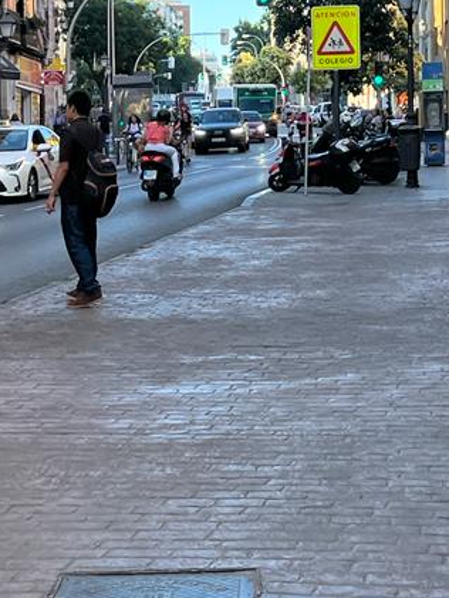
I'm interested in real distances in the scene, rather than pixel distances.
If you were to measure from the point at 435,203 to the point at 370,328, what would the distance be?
12.5 meters

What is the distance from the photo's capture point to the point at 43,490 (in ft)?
18.3

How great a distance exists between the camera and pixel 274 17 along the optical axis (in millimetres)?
56112

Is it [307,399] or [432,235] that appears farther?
[432,235]

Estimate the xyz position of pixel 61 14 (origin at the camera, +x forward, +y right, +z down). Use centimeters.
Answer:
(7501, -933, -1624)

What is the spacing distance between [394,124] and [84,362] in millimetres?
24255

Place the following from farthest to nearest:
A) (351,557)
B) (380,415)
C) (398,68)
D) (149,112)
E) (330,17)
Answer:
(398,68), (149,112), (330,17), (380,415), (351,557)

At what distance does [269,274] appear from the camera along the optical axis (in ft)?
41.4

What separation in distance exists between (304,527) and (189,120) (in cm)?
4200

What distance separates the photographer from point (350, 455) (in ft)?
19.7

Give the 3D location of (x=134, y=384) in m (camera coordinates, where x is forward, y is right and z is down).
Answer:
(7.73, -0.52, 0.48)

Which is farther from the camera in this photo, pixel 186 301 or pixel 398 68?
pixel 398 68

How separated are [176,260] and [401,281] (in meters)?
3.00

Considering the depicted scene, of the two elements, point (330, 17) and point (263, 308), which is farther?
point (330, 17)

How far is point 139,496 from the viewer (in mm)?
5478

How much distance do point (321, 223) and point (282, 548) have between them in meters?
13.5

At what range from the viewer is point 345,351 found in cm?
857

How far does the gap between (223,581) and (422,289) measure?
7138mm

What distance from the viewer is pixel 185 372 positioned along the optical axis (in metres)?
8.03

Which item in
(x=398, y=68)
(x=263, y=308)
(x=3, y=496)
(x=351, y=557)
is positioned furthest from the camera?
(x=398, y=68)

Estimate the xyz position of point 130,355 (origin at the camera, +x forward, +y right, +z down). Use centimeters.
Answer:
(864, -61, 36)

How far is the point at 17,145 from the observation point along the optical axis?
2606cm

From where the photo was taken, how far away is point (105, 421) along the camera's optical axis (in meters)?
6.81
